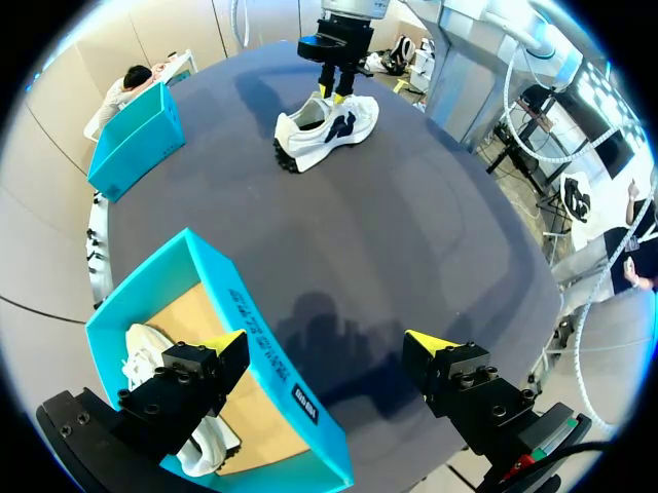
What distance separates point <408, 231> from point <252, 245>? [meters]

0.286

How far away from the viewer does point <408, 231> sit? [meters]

0.384

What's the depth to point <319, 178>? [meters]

0.419

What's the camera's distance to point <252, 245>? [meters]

0.371

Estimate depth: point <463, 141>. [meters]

0.751

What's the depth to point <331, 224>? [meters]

0.386

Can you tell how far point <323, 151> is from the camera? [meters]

0.417

